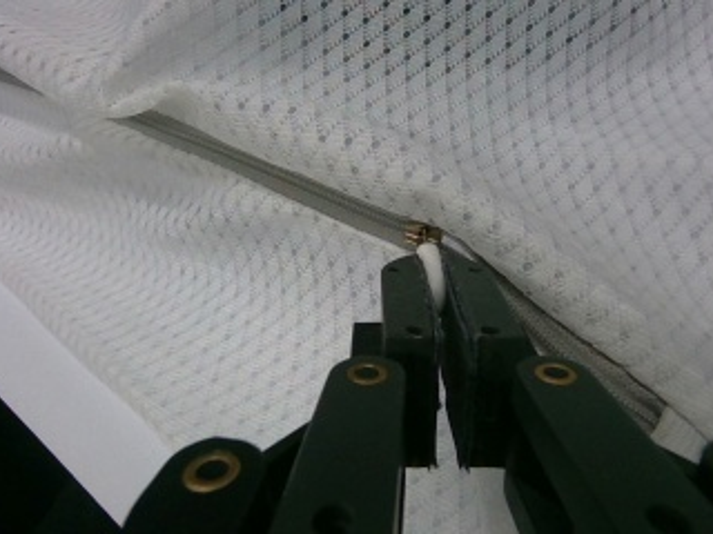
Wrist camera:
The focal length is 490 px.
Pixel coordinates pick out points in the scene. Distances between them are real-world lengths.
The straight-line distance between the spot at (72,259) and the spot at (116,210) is 33 millimeters.
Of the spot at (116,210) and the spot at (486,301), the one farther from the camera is the spot at (116,210).
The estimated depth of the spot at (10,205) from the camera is 224 millimeters.
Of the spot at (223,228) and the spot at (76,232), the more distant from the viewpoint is the spot at (76,232).
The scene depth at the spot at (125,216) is 194 millimeters.
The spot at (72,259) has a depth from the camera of 208 millimeters.
